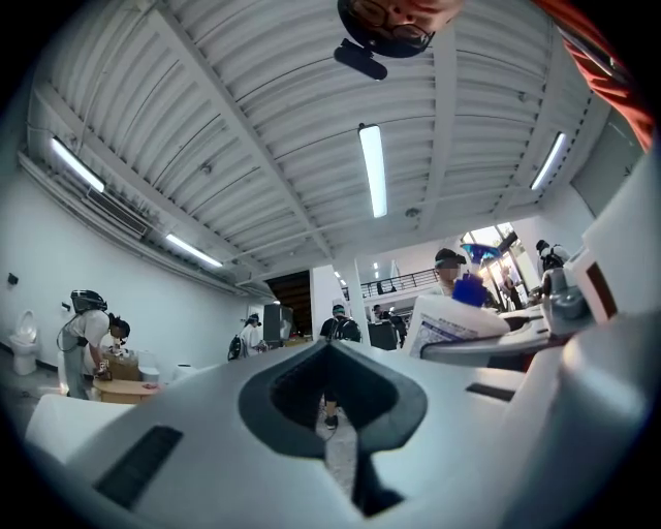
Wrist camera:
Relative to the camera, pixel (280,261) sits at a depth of 3.51 m.
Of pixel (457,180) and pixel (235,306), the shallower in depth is pixel (457,180).
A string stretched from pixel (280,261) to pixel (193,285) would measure 2.26 m.
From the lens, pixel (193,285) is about 3.05 m away.
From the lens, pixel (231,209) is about 2.02 m away.
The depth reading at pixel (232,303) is 4.10 m.
